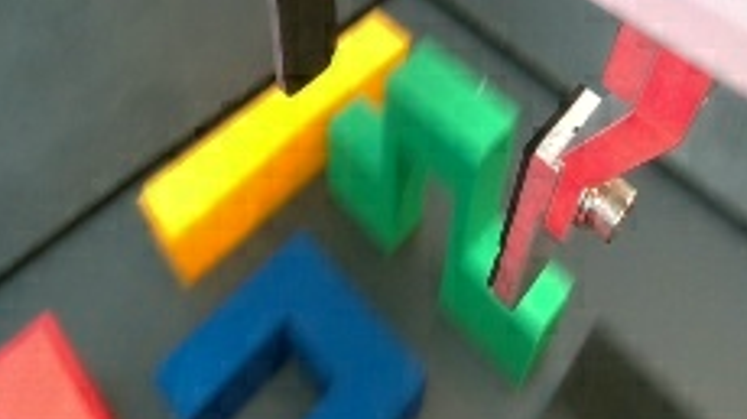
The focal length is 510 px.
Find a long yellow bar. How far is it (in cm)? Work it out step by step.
Position in the image: (202, 206)
Endpoints: (161, 241), (401, 28)
Size in the image = sqrt((401 - 161)**2 + (241 - 28)**2) = 321 px
Physical size ~ 20.4 cm
Depth = focal length * physical size / size in the image = 510 * 20.4 / 321 = 32.4 cm
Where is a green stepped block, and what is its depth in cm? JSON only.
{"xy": [443, 121], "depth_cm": 23.9}
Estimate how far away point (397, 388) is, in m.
0.252
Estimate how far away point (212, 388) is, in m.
0.253
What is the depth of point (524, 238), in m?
0.124
